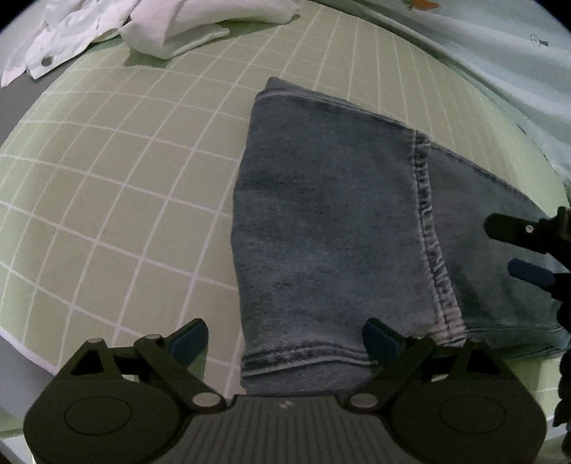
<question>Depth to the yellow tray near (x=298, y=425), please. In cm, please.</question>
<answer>This image doesn't seem to have a yellow tray in it.</answer>
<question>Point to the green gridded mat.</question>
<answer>(x=118, y=185)</answer>
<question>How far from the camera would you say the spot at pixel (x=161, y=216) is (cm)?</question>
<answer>Approx. 16.7 cm.</answer>
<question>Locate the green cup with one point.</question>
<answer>I don't see the green cup anywhere in the frame.</answer>
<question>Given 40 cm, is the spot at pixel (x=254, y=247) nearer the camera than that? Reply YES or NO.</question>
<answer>YES.</answer>
